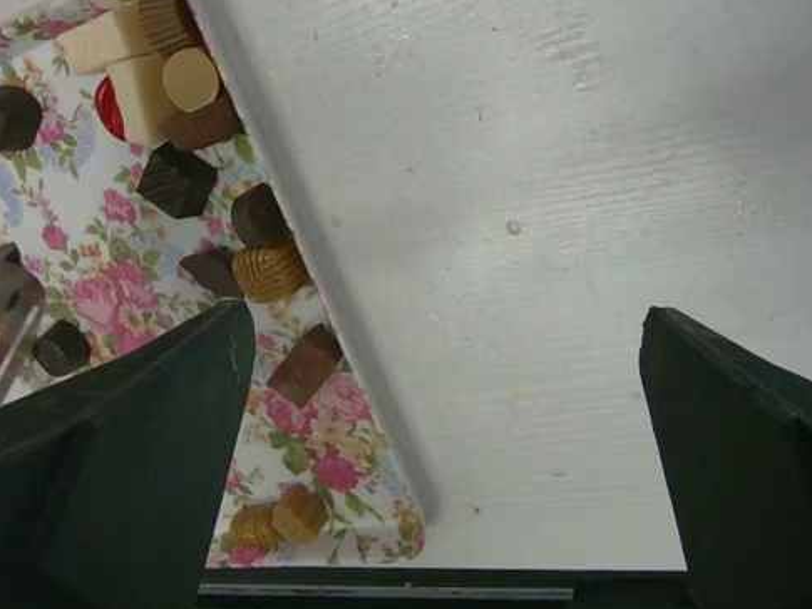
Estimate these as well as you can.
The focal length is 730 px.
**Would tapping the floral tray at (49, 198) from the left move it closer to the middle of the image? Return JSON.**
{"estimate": "yes"}

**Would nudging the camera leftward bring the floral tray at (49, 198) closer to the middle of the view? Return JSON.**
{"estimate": "yes"}

